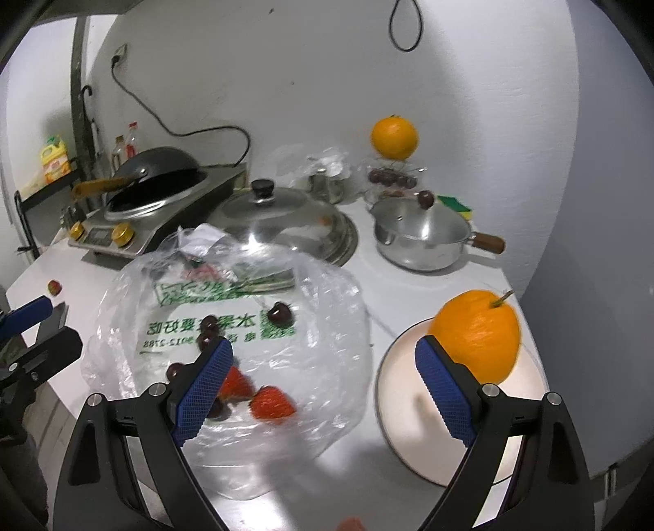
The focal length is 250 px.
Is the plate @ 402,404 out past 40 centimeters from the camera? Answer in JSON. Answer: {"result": false}
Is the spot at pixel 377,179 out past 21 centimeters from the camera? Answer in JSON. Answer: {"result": true}
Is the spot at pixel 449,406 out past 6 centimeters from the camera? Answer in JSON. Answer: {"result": true}
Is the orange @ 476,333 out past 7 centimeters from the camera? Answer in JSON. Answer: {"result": true}
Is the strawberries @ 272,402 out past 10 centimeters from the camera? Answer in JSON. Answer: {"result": true}
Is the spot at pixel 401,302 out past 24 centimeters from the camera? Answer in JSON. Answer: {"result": true}
